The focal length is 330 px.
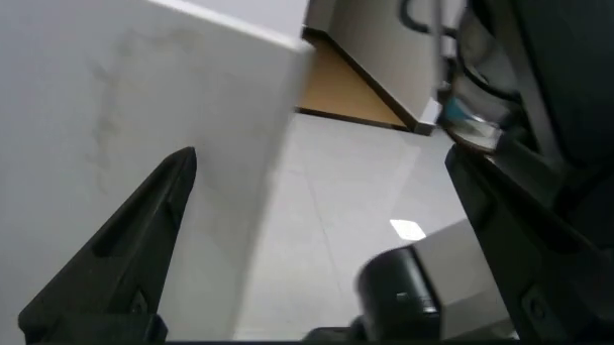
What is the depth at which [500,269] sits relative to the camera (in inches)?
3.71

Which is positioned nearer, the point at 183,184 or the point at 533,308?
the point at 533,308

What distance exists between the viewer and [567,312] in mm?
70

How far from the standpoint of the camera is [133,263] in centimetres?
7.6

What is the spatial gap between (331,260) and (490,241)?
3.216 feet

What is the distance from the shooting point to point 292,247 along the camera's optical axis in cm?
104.0

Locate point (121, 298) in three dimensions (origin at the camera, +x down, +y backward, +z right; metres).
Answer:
(0.027, -0.070, -0.040)

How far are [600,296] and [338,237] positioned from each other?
110.0cm

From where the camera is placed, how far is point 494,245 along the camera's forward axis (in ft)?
0.317

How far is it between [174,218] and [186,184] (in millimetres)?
16

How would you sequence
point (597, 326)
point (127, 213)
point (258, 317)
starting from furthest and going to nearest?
1. point (258, 317)
2. point (127, 213)
3. point (597, 326)

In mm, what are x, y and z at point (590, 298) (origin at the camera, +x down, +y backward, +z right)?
(25, -66, 57)

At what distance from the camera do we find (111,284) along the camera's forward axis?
6.8 cm

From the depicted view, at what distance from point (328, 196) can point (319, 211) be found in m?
0.121

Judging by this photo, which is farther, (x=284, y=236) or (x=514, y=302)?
(x=284, y=236)

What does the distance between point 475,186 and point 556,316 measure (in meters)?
0.044

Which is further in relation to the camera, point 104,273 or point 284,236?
point 284,236

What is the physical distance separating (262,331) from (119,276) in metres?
0.799

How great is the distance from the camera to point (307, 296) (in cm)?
90.6

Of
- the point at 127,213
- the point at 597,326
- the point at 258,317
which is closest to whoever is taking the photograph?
the point at 597,326

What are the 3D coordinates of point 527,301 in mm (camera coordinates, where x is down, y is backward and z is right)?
(32, -83, 56)

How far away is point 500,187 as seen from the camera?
10.0 cm

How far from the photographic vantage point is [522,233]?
0.084 metres
